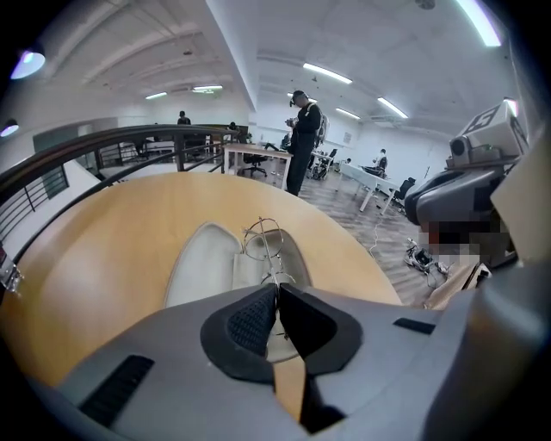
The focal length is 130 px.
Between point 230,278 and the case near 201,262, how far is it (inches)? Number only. 1.6
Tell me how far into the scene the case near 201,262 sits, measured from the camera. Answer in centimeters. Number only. 14.2
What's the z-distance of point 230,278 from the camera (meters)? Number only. 0.156
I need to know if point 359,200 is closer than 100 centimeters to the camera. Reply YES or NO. NO
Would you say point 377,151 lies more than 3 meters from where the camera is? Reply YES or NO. YES
